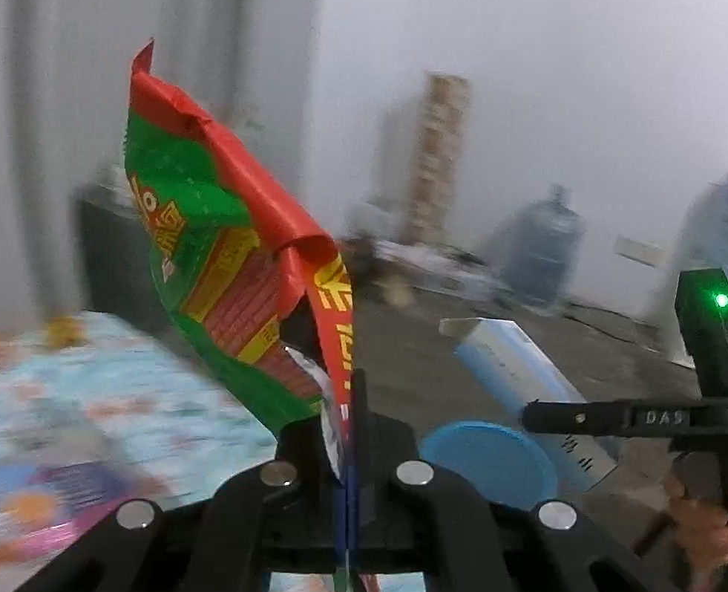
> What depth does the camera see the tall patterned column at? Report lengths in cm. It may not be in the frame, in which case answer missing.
It's roughly 167cm from the lens.
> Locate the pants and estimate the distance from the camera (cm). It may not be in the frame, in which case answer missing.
missing
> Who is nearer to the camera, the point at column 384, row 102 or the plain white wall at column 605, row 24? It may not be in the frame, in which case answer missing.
the plain white wall at column 605, row 24
